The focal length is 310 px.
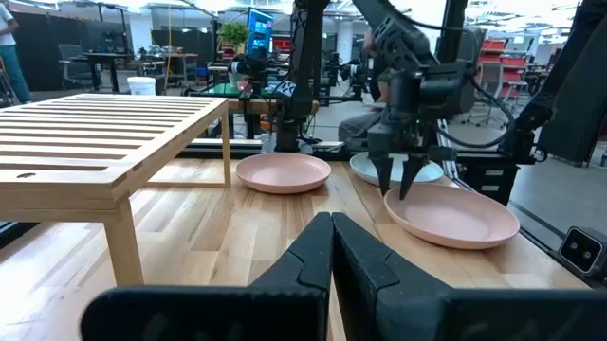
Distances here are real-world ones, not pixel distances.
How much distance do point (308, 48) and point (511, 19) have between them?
5.19 metres

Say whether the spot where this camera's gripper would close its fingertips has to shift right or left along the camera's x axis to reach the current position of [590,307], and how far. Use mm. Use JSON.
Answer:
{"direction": "right", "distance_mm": 23}

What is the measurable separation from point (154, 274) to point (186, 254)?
0.05 m

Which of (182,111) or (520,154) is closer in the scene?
(182,111)

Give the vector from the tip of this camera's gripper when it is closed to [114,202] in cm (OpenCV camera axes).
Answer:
(-13.2, 0.0, 8.5)

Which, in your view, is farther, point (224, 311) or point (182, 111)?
point (182, 111)

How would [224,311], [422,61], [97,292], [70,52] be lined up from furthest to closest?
[70,52]
[422,61]
[97,292]
[224,311]

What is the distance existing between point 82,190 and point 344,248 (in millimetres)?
185

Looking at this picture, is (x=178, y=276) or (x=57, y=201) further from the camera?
(x=178, y=276)

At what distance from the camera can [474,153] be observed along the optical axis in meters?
0.84

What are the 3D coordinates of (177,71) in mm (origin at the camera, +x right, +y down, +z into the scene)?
(-1860, -1472, 4449)

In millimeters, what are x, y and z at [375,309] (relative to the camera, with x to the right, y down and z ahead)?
(14, 27, 60)

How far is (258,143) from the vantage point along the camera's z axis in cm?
85.4

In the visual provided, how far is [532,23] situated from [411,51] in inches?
210.86

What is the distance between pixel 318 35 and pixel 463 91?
0.35 meters

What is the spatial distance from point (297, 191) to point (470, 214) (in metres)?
0.31

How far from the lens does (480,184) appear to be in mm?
835

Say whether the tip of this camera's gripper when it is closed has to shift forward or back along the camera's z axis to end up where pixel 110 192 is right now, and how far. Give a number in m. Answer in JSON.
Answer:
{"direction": "forward", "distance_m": 0.082}

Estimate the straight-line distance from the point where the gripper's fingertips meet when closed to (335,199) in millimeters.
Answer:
466

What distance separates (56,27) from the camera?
4.35 m

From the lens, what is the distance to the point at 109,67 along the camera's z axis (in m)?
4.40

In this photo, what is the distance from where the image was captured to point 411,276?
0.06 meters

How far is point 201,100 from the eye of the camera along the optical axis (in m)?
0.51

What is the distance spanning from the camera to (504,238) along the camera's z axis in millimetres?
425

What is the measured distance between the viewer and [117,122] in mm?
341

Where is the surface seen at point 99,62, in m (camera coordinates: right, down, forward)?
(-2.982, -1.583, 4.387)

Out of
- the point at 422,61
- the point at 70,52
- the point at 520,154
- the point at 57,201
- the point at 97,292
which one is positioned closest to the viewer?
the point at 57,201
